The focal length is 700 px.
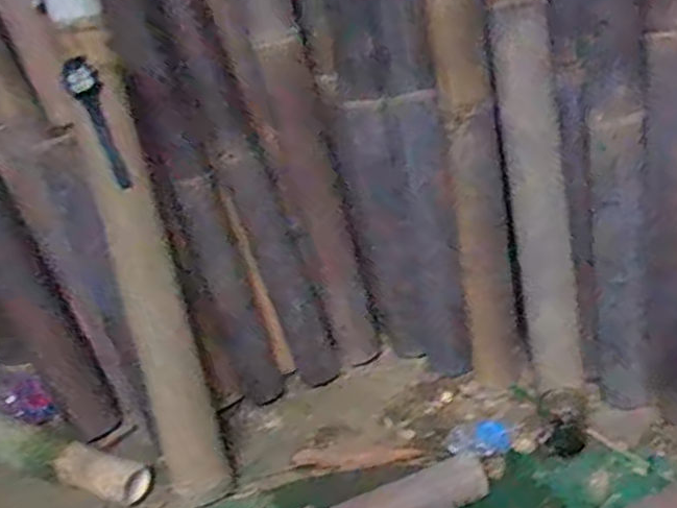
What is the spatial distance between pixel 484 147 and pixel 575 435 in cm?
44.4

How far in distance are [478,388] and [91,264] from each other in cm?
64.6

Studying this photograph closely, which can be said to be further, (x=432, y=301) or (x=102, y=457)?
(x=432, y=301)

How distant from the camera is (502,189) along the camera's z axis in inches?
41.36

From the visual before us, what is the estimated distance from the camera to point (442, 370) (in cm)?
118.2

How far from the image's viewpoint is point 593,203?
985 millimetres

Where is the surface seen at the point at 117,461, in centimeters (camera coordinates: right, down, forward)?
(-31.6, 30.0, 106.1)

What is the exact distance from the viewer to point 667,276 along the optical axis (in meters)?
0.97

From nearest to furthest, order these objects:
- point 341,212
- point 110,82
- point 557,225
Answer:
point 110,82 < point 557,225 < point 341,212

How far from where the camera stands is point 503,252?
1095 millimetres

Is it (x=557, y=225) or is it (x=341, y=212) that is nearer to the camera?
(x=557, y=225)

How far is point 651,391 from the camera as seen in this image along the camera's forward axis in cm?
103.7

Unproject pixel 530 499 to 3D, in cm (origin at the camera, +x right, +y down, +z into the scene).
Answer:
(26.5, 33.8, 94.5)

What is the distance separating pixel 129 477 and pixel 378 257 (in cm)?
49.4

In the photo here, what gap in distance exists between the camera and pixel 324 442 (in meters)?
1.10

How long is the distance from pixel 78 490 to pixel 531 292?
28.73 inches

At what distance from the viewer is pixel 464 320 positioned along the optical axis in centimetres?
117.1

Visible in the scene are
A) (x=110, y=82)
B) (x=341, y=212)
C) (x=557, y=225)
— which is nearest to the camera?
(x=110, y=82)

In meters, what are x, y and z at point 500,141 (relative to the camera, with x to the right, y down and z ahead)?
(0.239, -0.166, 1.015)

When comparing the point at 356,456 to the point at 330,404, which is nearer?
the point at 356,456

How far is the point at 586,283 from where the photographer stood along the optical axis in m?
1.03

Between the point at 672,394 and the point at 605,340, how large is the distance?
13.4 cm
